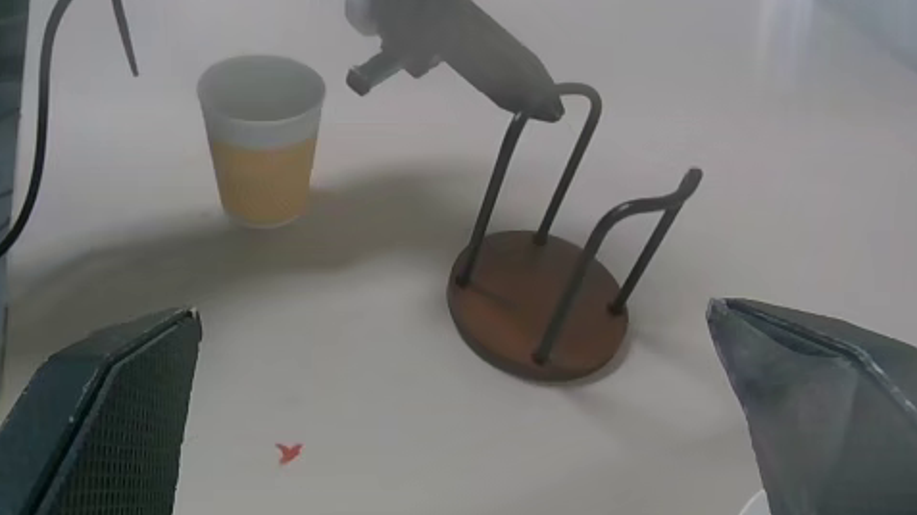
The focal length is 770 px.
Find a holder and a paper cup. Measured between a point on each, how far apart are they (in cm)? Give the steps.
Holder: at (537, 304), depth: about 43.9 cm
Paper cup: at (258, 98), depth: about 45.4 cm
Offset across the image: about 20.4 cm
Depth offset = 45.4 - 43.9 = 1.5 cm
Total distance = sqrt(offset across the image^2 + depth offset^2) = sqrt(20.4^2 + 1.5^2) = 20.5 cm
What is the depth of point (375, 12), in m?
0.363
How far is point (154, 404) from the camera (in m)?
0.084
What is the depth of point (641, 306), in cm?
45.5
